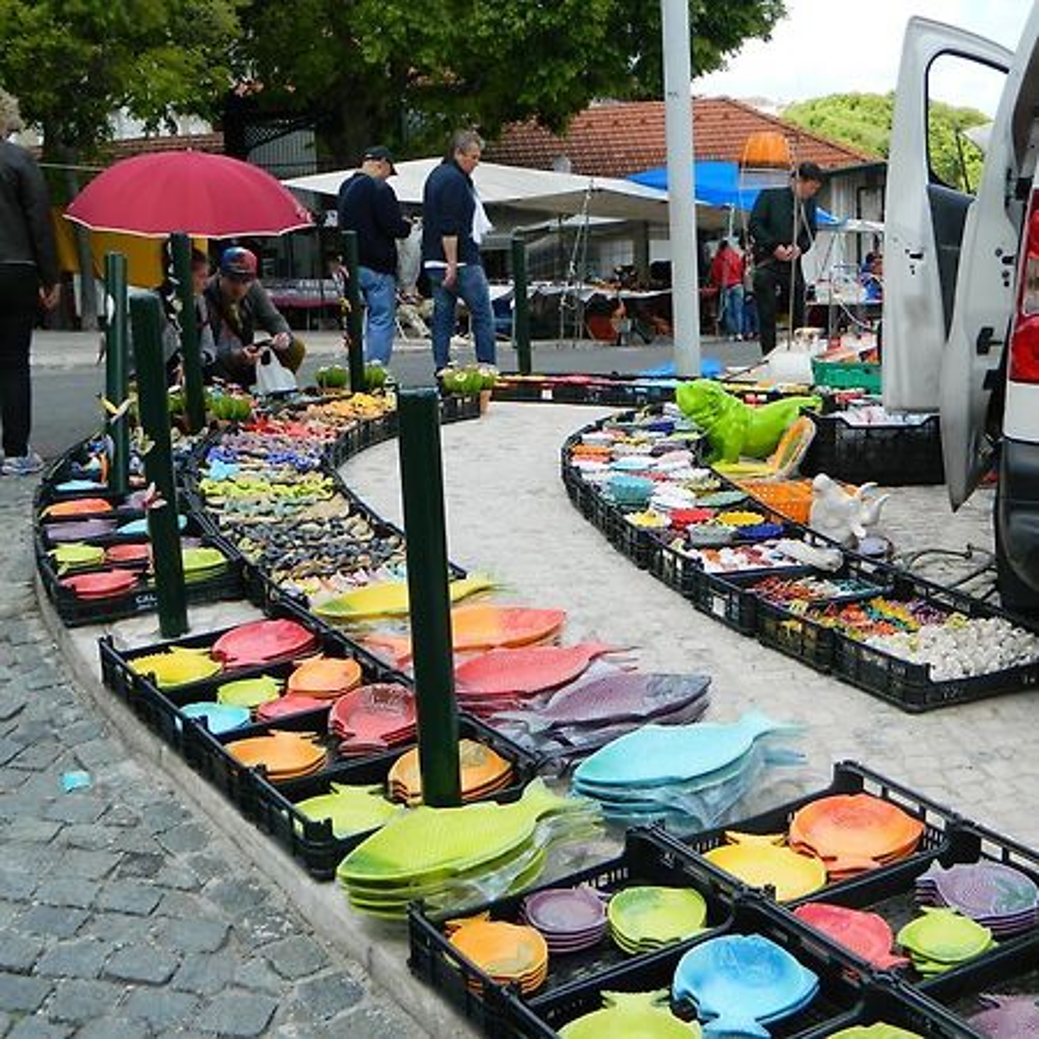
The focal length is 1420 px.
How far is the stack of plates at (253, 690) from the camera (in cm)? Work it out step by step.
Edges: (216, 698), (283, 688)
Real size ≈ 21.5 cm
Size in pixels = √((283 − 216)² + (698 − 688)²) = 68 px
Depth = focal length × real size / size in pixels = 1420 × 21.5 / 68 = 449.0 cm
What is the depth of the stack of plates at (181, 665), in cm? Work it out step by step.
Edges: (132, 671), (210, 652)
Real size ≈ 27.1 cm
Size in pixels = √((210 − 132)² + (671 − 652)²) = 80 px
Depth = focal length × real size / size in pixels = 1420 × 27.1 / 80 = 481.0 cm
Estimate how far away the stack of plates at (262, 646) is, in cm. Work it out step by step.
Edges: (212, 655), (312, 633)
Real size ≈ 36.0 cm
Size in pixels = √((312 − 212)² + (655 − 633)²) = 102 px
Depth = focal length × real size / size in pixels = 1420 × 36.0 / 102 = 501.2 cm
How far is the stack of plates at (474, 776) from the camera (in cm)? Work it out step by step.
Edges: (386, 776), (512, 768)
Real size ≈ 33.4 cm
Size in pixels = √((512 − 386)² + (776 − 768)²) = 126 px
Depth = focal length × real size / size in pixels = 1420 × 33.4 / 126 = 376.4 cm
